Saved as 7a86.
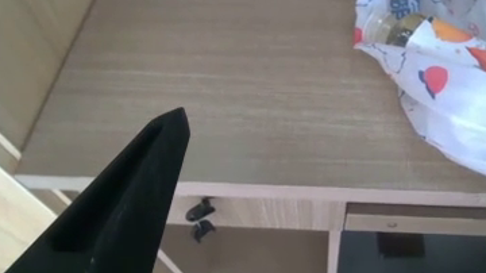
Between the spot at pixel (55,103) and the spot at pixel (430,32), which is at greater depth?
The spot at pixel (55,103).
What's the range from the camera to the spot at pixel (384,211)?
~47.8 centimetres.
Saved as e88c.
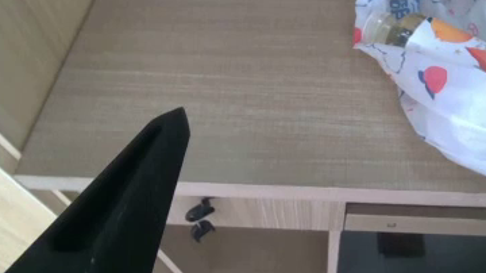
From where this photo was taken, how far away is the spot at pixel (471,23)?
~47.7 centimetres.
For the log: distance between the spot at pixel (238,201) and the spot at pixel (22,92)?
~23.8 centimetres.
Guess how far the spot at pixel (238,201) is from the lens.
~48.5 centimetres.
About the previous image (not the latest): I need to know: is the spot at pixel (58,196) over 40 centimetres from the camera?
Yes.
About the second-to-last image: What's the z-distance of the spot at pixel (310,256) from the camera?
~96.8 centimetres.
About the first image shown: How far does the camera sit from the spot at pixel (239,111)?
~46.4 centimetres.
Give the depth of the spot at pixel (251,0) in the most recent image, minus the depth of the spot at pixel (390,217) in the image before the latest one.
7.7 centimetres.
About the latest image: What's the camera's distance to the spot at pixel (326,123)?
~44.3 centimetres.
